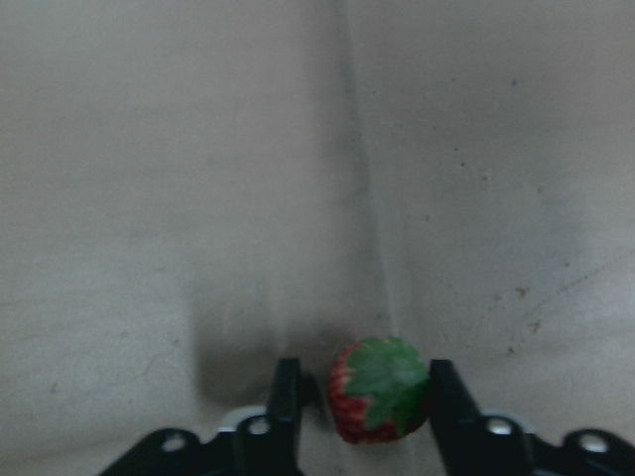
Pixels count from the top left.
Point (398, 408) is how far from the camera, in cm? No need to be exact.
13 cm
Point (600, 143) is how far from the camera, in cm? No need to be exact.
18 cm
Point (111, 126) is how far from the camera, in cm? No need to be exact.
15 cm
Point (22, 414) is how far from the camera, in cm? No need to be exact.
14 cm
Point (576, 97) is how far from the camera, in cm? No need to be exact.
17 cm
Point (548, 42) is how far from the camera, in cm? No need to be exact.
17 cm
